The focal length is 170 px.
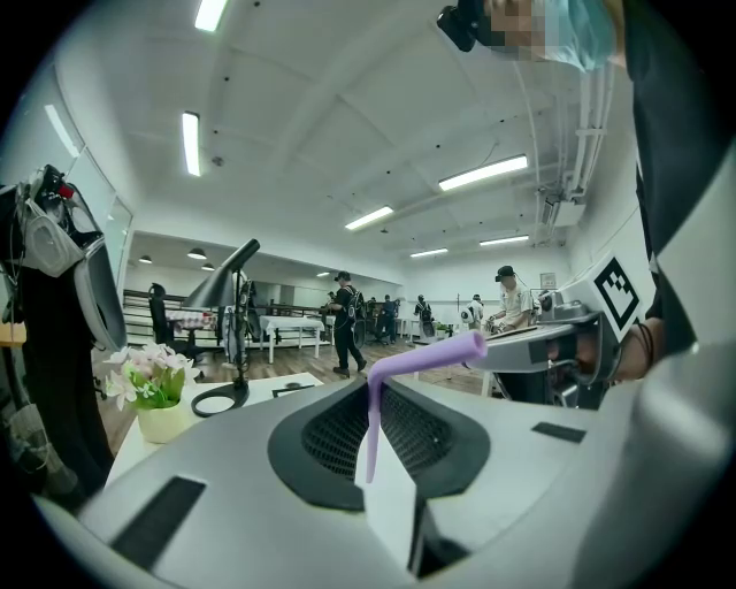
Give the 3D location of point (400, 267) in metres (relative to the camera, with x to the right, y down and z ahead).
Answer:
(1.123, -0.996, 6.299)

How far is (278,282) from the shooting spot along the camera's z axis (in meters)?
4.608

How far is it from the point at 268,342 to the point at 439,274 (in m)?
5.413

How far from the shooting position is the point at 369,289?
584.0cm

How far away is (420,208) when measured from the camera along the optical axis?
3.768 meters

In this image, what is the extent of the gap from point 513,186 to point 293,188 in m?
4.597

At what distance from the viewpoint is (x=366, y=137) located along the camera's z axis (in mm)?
2207

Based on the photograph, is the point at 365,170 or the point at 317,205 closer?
the point at 365,170

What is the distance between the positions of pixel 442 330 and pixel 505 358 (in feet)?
6.834

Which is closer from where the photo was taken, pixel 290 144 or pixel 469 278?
pixel 290 144

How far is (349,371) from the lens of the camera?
8.347 ft

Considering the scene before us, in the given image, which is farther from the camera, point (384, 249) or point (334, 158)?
point (384, 249)

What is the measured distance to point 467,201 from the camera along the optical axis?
10.703 ft

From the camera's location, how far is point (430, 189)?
10.559 ft

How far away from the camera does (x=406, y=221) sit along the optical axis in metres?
4.394

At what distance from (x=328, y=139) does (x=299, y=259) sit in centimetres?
272.4

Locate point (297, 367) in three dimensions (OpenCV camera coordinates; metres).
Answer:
(-1.186, 1.191, 2.581)
